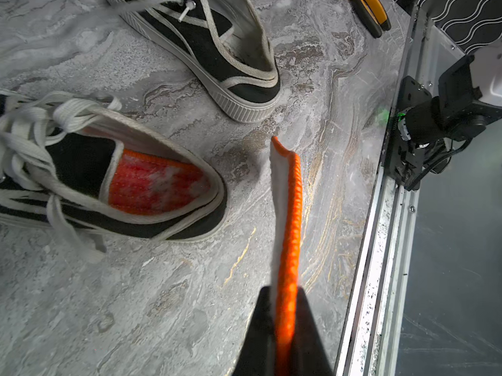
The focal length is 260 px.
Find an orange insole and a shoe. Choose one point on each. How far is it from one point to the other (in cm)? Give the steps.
Orange insole: pixel (155, 186), depth ~ 23.4 cm
Shoe: pixel (56, 163), depth ~ 18.1 cm
Difference across the image ~ 4.8 cm
Depth difference = 23.4 - 18.1 = 5.3 cm
Distance = sqrt(difference across the image**2 + depth difference**2) = sqrt(4.8**2 + 5.3**2) = 7.2 cm
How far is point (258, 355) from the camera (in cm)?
6.4
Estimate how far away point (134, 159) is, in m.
0.23
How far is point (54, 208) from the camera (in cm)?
16.6
